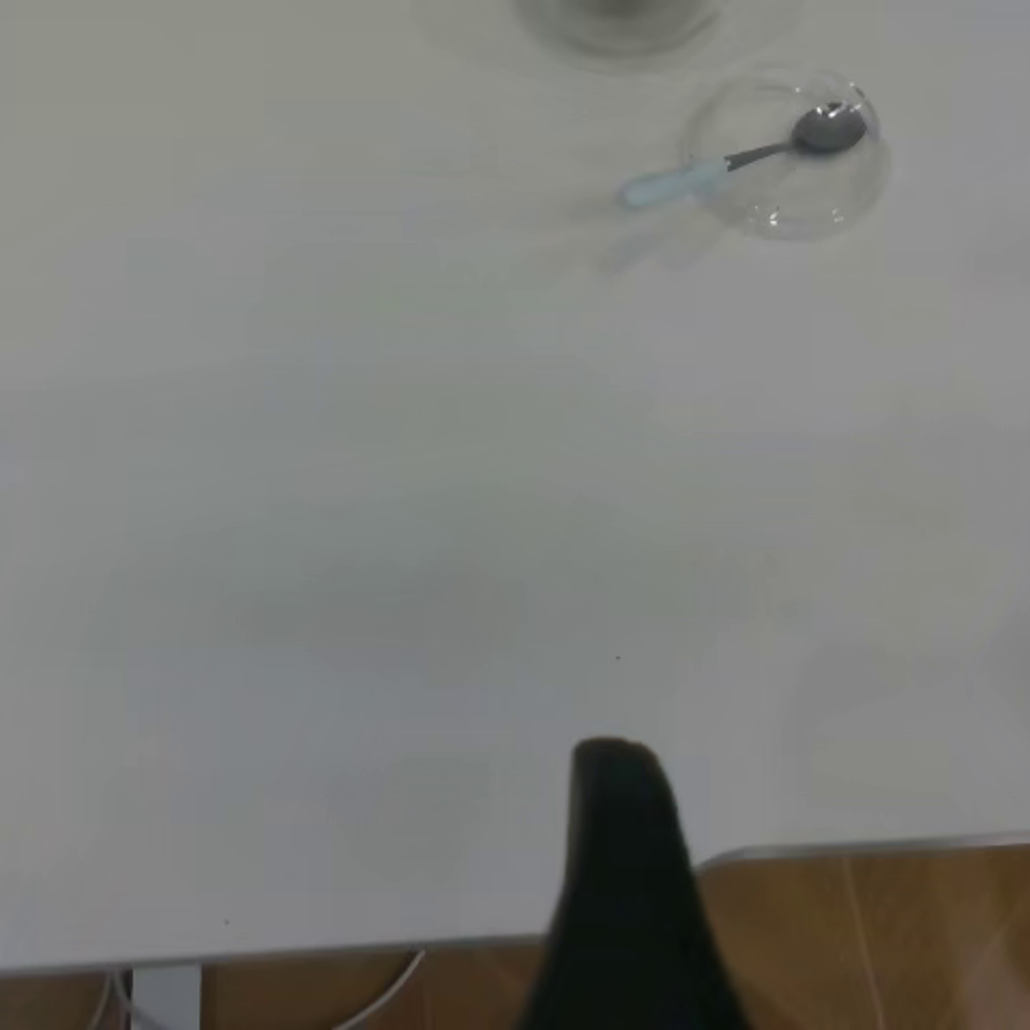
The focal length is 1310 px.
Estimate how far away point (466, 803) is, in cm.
46.8
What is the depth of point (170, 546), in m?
0.511
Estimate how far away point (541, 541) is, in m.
0.511
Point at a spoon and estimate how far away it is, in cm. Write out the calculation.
Pixel: (827, 129)
Endpoints: (621, 199), (863, 118)
Apparent size = √((863 - 621)² + (199 - 118)²) = 255 px
Real size ≈ 11.7 cm
Depth = focal length × real size / apparent size = 1310 × 11.7 / 255 = 60.1 cm
